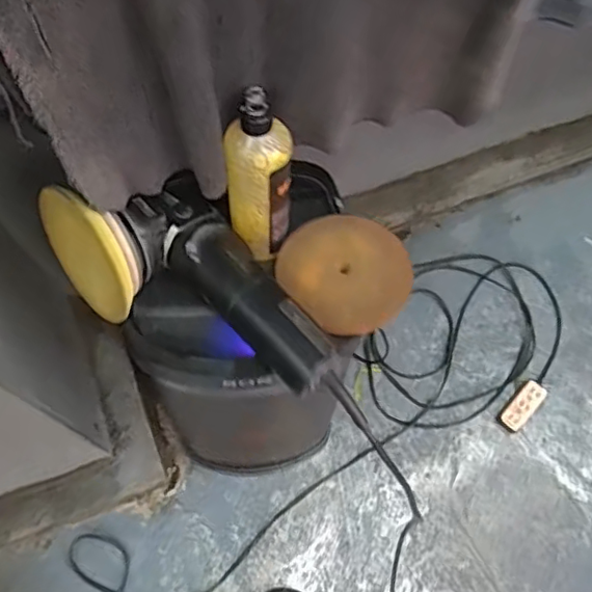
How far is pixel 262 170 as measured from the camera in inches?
22.73

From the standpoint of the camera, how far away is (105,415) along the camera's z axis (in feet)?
3.567

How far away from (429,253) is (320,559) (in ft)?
2.063

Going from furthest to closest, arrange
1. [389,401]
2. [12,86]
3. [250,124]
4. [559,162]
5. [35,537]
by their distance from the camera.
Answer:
[559,162], [389,401], [35,537], [250,124], [12,86]

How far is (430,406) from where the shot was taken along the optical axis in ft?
3.879

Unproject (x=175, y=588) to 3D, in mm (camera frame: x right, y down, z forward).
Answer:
(-205, 496, 1055)

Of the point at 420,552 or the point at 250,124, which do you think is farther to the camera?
the point at 420,552

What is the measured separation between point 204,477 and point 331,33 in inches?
32.80

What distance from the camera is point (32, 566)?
1.059 meters

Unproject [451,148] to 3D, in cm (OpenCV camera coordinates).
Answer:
(31.1, -29.6, 124.6)

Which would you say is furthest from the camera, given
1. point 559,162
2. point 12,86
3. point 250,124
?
point 559,162

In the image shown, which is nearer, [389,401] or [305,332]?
[305,332]

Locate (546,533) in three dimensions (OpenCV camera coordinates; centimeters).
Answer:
(45.0, 42.6, 111.6)

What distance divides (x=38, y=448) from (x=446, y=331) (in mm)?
764

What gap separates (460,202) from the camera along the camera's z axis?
131.3 centimetres

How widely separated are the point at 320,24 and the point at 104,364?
0.830m

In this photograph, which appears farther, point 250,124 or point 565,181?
point 565,181

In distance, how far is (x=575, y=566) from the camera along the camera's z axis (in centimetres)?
109.4

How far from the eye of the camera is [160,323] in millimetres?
677

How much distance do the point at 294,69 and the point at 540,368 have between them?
883 mm

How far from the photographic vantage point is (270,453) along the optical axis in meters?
1.050

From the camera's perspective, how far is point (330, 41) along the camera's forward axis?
532 mm

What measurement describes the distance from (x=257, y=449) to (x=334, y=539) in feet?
0.782
